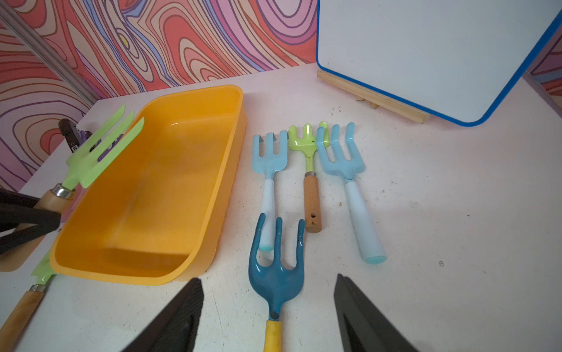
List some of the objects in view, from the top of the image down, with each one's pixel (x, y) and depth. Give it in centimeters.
- whiteboard: [455, 61], 24.1 cm
- wooden board stand: [376, 99], 34.2 cm
- light blue hand fork: [268, 165], 33.6 cm
- yellow plastic tray: [155, 216], 35.9 cm
- light blue hand fork: [372, 251], 23.3 cm
- blue hand fork: [278, 285], 24.5 cm

